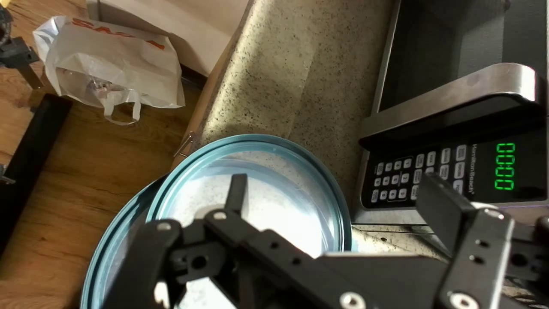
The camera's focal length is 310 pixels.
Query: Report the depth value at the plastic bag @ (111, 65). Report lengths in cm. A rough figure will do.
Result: That's 88 cm.
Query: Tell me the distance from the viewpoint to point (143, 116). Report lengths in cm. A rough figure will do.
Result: It's about 118 cm away.
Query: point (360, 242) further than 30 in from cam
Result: no
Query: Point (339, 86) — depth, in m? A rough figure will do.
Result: The camera is 0.52 m from point (339, 86).
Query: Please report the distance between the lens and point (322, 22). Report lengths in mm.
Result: I'd say 525 mm.
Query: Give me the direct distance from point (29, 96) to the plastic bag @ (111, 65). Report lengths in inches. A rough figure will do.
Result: ~14 in
